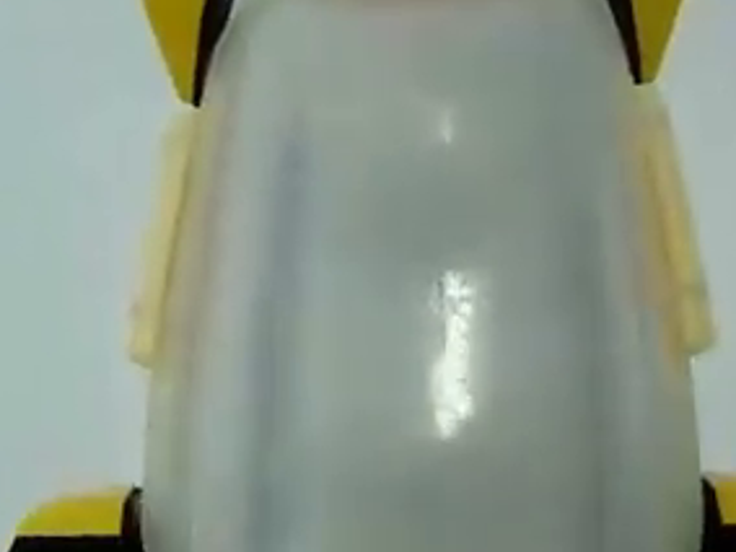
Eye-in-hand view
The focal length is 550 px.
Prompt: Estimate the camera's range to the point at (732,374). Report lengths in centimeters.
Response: About 15.2 cm.

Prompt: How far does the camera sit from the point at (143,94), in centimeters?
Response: The point at (143,94) sits about 23.2 cm away.

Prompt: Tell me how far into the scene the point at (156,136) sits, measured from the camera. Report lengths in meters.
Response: The camera is 0.221 m from the point at (156,136).

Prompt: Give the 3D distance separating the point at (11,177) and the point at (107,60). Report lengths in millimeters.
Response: Around 77 mm, point to point.

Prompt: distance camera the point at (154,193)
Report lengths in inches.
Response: The camera is 8.3 in from the point at (154,193).

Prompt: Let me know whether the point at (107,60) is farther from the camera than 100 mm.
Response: yes

